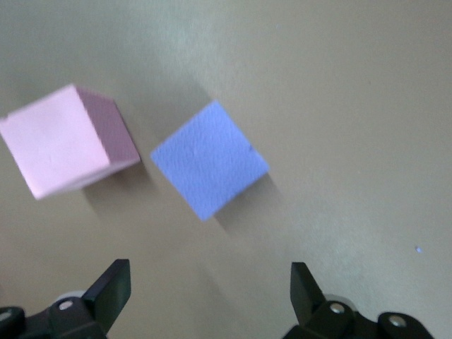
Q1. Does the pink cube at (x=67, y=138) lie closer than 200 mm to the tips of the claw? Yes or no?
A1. Yes.

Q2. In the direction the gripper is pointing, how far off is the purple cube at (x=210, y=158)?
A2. 27 mm.

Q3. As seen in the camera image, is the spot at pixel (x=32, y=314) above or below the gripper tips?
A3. Below.

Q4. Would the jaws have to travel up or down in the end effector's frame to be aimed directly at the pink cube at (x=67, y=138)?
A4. Up.

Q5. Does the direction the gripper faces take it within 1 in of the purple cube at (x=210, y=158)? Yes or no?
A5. No.

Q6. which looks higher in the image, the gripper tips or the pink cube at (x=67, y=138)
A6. The pink cube at (x=67, y=138).

